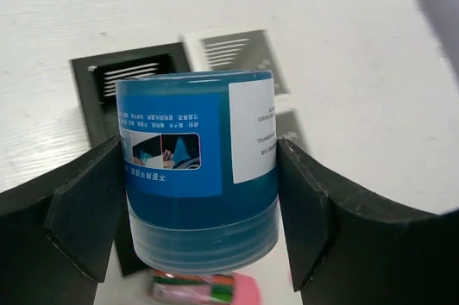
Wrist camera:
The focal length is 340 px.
The blue-white roll measures 0.058 m across.
